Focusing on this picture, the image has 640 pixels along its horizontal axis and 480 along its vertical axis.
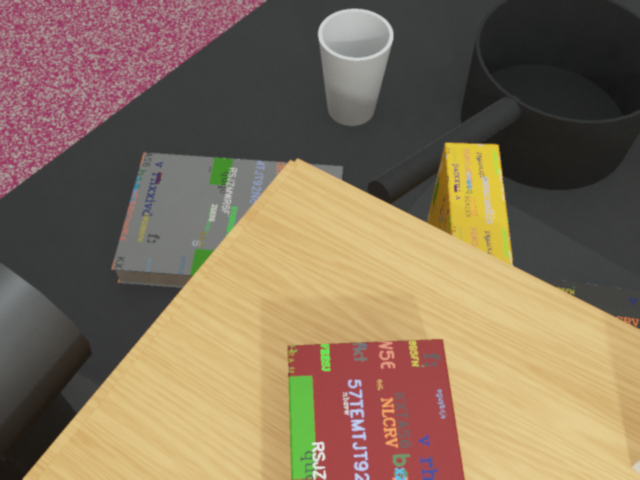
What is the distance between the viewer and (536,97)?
73.5 cm

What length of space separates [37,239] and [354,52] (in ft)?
1.122

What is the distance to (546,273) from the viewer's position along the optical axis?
627 mm

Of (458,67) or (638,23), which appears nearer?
(638,23)

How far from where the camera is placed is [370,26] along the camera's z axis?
67.4 centimetres

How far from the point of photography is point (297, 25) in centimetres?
79.6

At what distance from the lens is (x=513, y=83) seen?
74.5cm

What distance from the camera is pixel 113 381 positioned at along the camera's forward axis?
34.8 centimetres

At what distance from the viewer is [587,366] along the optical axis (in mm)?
354

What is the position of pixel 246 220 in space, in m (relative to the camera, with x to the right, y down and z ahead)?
(-0.040, -0.011, 0.399)

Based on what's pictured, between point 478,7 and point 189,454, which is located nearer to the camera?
point 189,454

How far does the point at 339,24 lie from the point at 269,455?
17.99 inches

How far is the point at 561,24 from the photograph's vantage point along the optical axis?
28.19 inches

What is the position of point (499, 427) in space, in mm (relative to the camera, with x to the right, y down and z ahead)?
(84, 87, 337)

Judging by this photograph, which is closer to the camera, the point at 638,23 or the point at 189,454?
the point at 189,454

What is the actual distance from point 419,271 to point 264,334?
88mm

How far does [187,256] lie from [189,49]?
5.195ft
